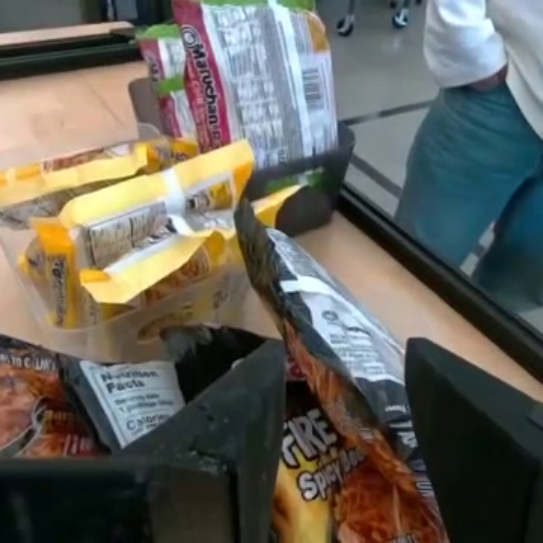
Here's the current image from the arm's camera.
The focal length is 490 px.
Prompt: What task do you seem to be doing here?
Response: Sorting packaged noodles into bins

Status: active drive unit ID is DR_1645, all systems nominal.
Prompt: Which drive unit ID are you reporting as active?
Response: The active drive unit ID is DR_1645.

Prompt: Would a 8 inches advance of the TCP along its approach vector fall short of the dark box at (x=309, y=180)? (Y/N)
Response: Y

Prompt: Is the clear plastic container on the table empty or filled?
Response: Filled with packets

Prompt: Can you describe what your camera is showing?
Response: Black gripper jaws are around a dark noodle packet on a light wooden table, with bins of yellow and pink-and-green packets behind it and a person in jeans standing nearby.

